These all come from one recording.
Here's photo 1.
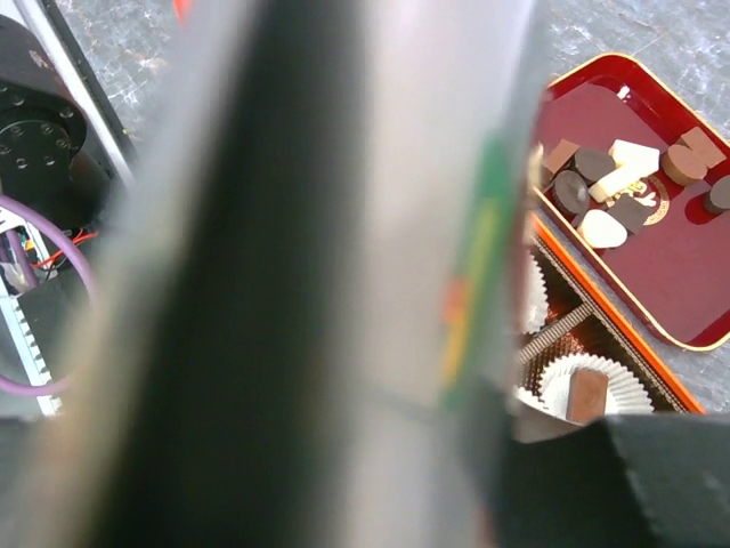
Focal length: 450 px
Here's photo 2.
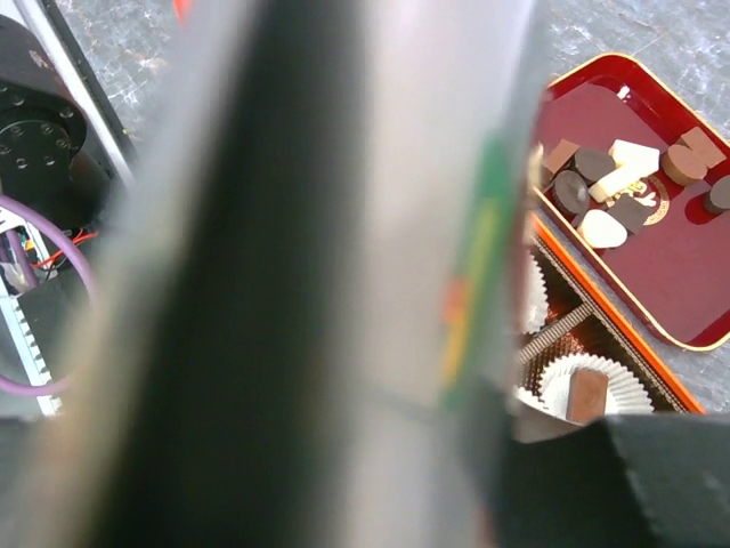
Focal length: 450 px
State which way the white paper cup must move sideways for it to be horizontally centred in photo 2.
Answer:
left
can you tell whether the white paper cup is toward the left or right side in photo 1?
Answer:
right
